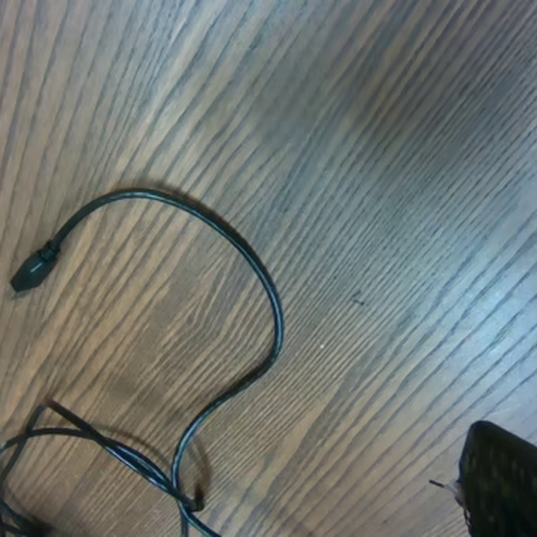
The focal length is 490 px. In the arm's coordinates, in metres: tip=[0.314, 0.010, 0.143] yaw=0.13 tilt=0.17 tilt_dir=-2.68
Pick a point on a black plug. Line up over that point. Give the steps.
Black plug: pixel (35, 269)
Where the gripper would land: (282, 190)
Error right in the image ≈ -0.137 m
Error up in the image ≈ -0.054 m
Image right, in the arm's axes = (cos(yaw), sin(yaw)) = (cos(0.13), sin(0.13)) = (0.992, 0.130)
Image up, in the arm's axes = (-sin(yaw), cos(yaw)) = (-0.130, 0.992)
Move = error right × image right + error up × image up = -0.137 × (0.992, 0.130) + (-0.054) × (-0.130, 0.992) = (-0.129, -0.071) m
Target = tip + move = (0.314, 0.010) + (-0.129, -0.071) = (0.185, -0.061) m
Distance to move = √((-0.129)² + (-0.071)²) = 0.147 m
Lined up to begin with (within 0.02 m)? 0.147 ≥ 0.02, so no
